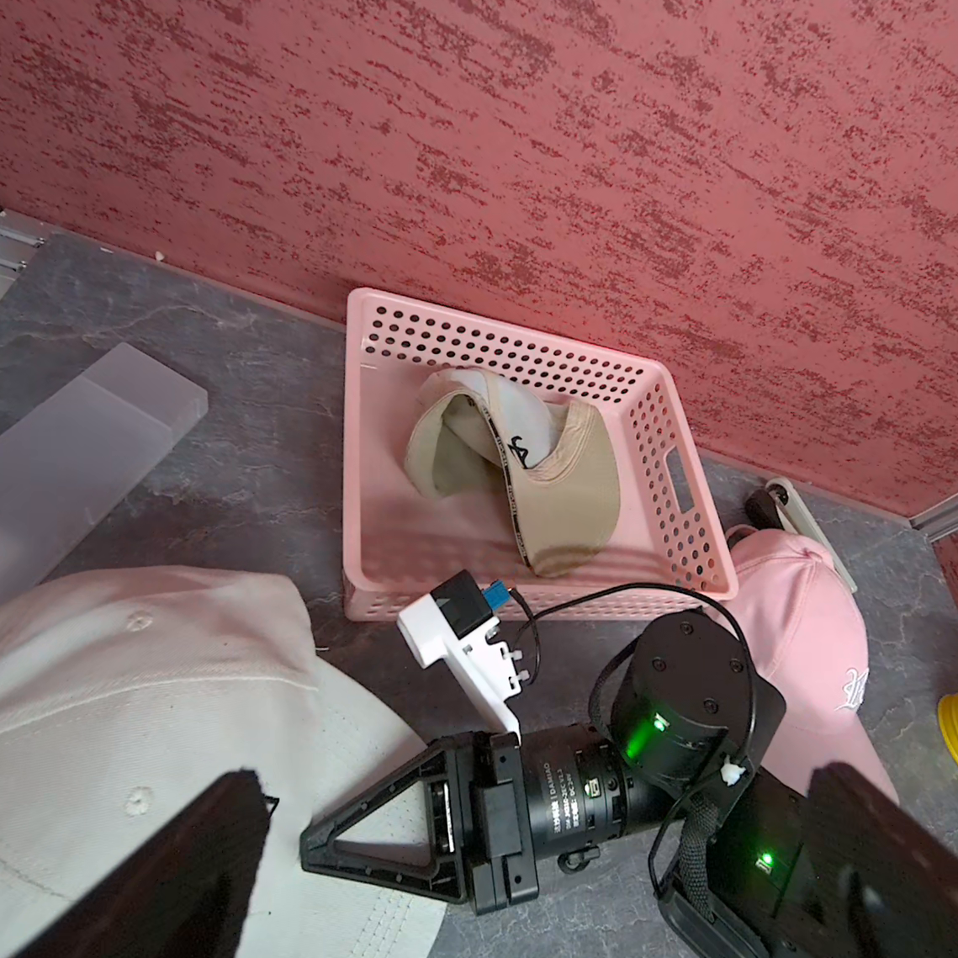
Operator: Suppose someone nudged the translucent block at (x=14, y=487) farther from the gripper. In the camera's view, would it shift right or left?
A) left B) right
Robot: A
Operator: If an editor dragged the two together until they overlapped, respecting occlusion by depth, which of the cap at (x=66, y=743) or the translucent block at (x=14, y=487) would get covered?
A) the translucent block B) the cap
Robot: A
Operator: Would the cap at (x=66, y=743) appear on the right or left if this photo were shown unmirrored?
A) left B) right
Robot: A
